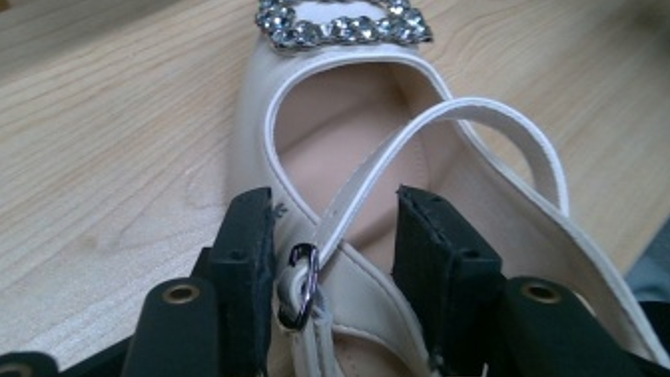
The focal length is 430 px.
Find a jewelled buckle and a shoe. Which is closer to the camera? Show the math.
Jewelled buckle: at (296, 34), depth ≈ 13.6 cm
Shoe: at (353, 128), depth ≈ 17.6 cm
Depths: 13.6 < 17.6
Closer: jewelled buckle
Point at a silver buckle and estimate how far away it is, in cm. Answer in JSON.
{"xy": [292, 322], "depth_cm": 8.5}
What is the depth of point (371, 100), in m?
0.18
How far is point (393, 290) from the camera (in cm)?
8.6
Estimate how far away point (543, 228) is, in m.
0.10
